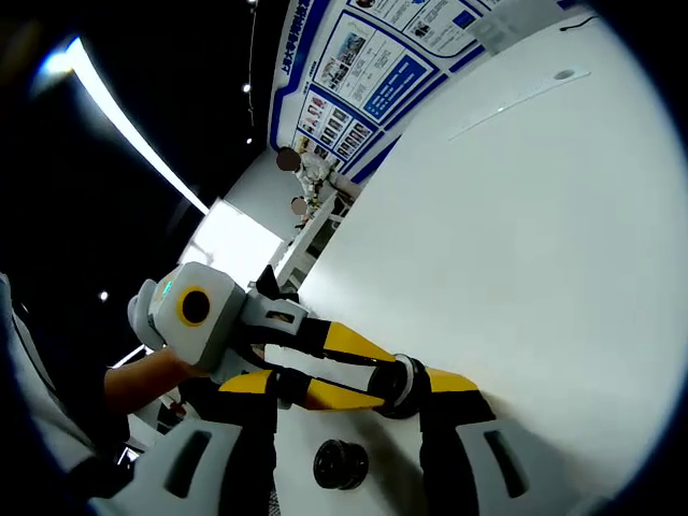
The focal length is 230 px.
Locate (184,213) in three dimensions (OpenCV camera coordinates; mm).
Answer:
(-2771, -897, 3034)

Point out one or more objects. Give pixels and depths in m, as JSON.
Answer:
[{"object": "wheel", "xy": [407, 388], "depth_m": 0.112}, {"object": "white table", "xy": [516, 215], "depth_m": 0.131}]

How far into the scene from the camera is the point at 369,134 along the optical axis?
2.539m

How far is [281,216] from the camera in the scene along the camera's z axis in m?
4.063

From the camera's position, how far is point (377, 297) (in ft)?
0.808

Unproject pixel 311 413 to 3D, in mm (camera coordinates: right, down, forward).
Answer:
(-40, 160, 207)

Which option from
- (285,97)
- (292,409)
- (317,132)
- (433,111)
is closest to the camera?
(292,409)

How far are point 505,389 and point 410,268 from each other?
15.8 cm

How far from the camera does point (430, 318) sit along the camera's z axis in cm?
15.8

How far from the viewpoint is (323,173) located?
2129mm

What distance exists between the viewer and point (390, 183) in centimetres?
49.9

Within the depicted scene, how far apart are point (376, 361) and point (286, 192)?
4.385 m

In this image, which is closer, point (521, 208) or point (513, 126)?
point (521, 208)

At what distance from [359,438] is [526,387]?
0.122 metres

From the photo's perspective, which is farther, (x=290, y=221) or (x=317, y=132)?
(x=290, y=221)

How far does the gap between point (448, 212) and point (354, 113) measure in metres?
2.739

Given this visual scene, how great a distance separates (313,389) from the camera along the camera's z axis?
0.396 feet

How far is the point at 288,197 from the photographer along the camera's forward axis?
161.26 inches
